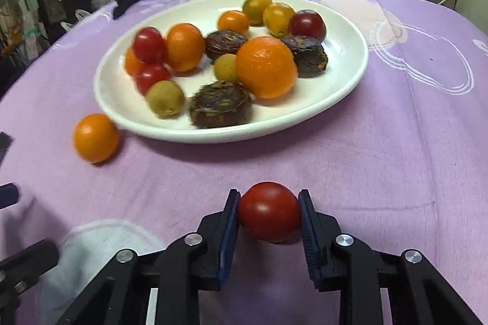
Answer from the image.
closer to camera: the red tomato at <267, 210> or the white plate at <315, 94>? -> the red tomato
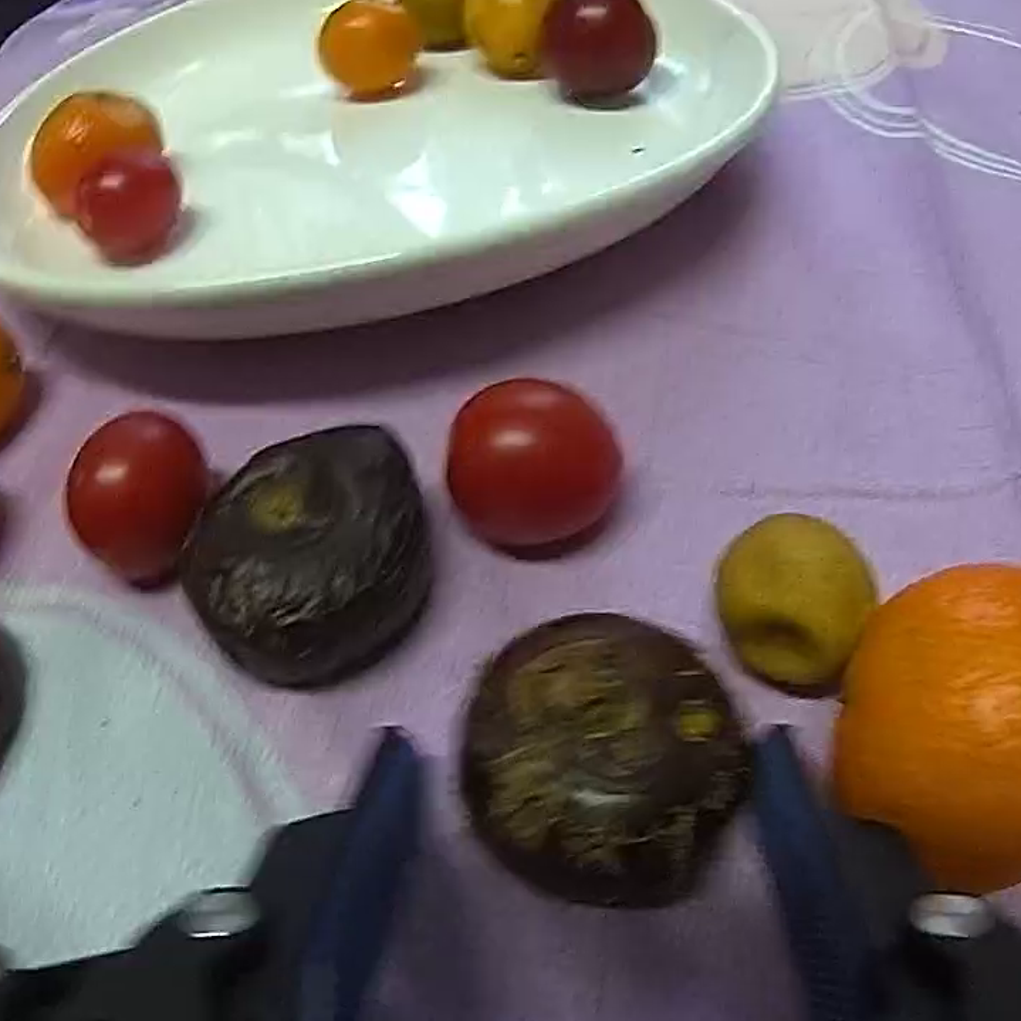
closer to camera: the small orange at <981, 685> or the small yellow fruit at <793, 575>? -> the small orange
